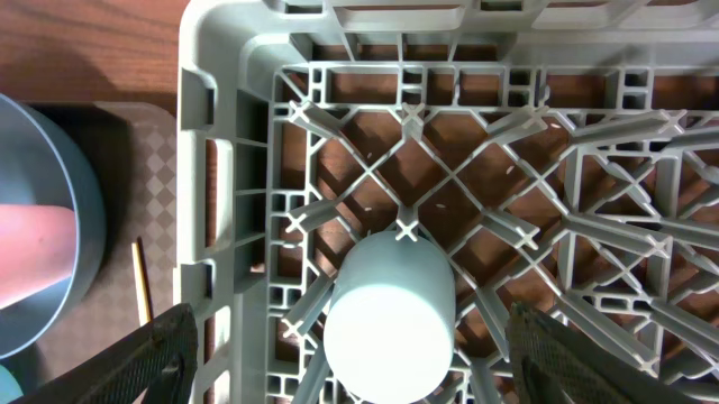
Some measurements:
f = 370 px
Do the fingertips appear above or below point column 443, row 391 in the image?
above

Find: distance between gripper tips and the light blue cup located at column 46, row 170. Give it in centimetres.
33 cm

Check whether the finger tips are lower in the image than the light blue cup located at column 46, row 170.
yes

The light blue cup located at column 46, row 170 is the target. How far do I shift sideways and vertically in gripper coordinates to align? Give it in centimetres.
25 cm to the left / 3 cm down

